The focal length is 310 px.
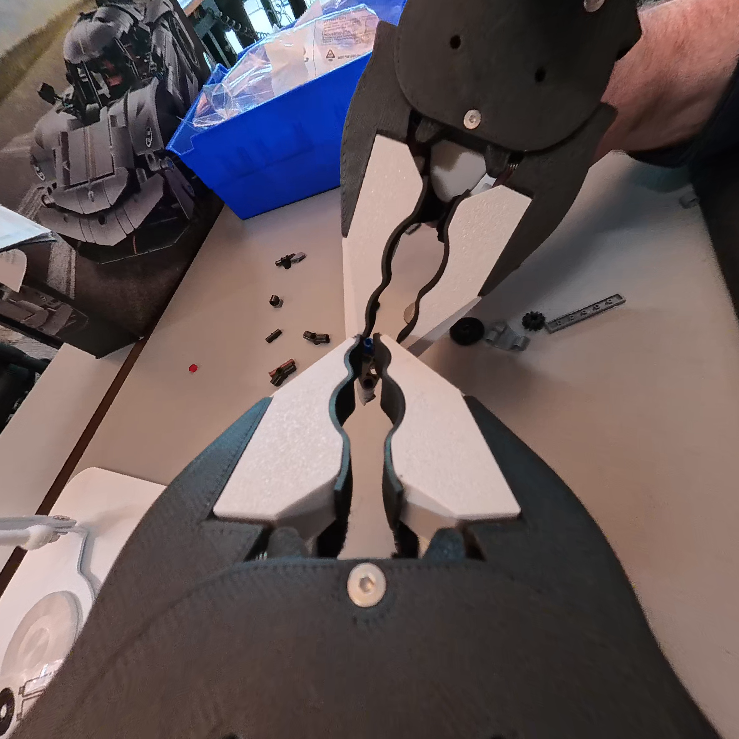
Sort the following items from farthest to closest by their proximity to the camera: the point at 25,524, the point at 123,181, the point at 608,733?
the point at 123,181 > the point at 25,524 > the point at 608,733

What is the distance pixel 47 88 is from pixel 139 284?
17.6 cm

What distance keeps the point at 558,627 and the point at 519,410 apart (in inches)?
6.28

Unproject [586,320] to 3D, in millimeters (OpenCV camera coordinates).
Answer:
(141, -32, 201)

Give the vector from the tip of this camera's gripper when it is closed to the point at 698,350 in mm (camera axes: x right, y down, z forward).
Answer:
(183, 5, 21)

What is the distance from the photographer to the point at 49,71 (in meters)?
0.28

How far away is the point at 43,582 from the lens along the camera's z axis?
0.24 meters

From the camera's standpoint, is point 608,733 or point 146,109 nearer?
point 608,733

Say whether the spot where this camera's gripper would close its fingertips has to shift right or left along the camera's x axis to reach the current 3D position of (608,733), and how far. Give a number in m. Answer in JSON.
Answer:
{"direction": "right", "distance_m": 0.028}

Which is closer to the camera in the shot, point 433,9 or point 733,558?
point 433,9

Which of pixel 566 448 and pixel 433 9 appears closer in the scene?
pixel 433 9

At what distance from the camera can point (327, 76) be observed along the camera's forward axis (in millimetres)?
271

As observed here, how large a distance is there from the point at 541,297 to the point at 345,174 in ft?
0.53

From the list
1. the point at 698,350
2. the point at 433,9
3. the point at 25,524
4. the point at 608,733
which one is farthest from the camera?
the point at 25,524

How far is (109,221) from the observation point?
32.9cm

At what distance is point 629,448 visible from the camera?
0.535ft

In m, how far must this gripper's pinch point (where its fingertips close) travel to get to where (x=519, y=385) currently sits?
0.11

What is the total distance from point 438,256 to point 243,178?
10.16 inches

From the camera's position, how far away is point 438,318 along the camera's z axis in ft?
0.47

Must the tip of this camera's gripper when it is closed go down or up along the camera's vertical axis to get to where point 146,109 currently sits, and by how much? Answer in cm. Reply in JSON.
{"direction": "up", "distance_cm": 28.2}

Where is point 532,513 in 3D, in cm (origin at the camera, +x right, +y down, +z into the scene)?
(3.3, 2.9, 6.3)

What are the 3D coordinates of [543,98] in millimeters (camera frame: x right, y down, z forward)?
(59, -92, 105)

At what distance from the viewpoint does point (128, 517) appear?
24.9 cm

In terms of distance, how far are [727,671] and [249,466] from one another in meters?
0.20

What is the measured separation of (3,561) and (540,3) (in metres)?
0.51

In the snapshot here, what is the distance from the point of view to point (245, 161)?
0.34 meters

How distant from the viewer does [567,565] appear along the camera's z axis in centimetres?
5.5
